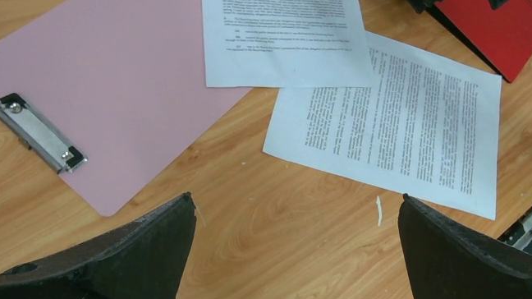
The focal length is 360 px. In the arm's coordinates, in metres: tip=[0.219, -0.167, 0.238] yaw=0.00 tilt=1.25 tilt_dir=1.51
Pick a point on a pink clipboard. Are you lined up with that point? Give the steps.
Pink clipboard: pixel (110, 83)
Where the gripper would land if lowered straight down: (251, 252)
Offset right in the picture ~ -0.162 m
Offset up in the picture ~ 0.171 m
Picture right, in the arm's axes = (cos(yaw), sin(yaw)) = (cos(0.00), sin(0.00)) = (1.000, 0.000)
Picture up, in the arm's axes = (-sin(yaw), cos(yaw)) = (0.000, 1.000)
Move = offset right * picture right + offset up * picture up = -0.162 * (1.000, 0.000) + 0.171 * (0.000, 1.000) = (-0.162, 0.171) m
Target = tip + move = (0.219, -0.167) + (-0.162, 0.171) = (0.057, 0.004) m
Distance to move = sqrt((-0.162)**2 + 0.171**2) = 0.236 m
Lined up (within 0.02 m)? 0.236 >= 0.02, so no
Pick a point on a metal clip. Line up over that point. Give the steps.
Metal clip: pixel (36, 132)
Where the gripper would land if lowered straight down: (251, 252)
Offset right in the picture ~ -0.218 m
Offset up in the picture ~ 0.106 m
Picture right, in the arm's axes = (cos(yaw), sin(yaw)) = (cos(0.00), sin(0.00)) = (1.000, 0.000)
Picture up, in the arm's axes = (-sin(yaw), cos(yaw)) = (0.000, 1.000)
Move = offset right * picture right + offset up * picture up = -0.218 * (1.000, 0.000) + 0.106 * (0.000, 1.000) = (-0.218, 0.106) m
Target = tip + move = (0.219, -0.167) + (-0.218, 0.106) = (0.001, -0.061) m
Distance to move = sqrt((-0.218)**2 + 0.106**2) = 0.242 m
Already lined up (within 0.02 m)? 0.242 >= 0.02, so no
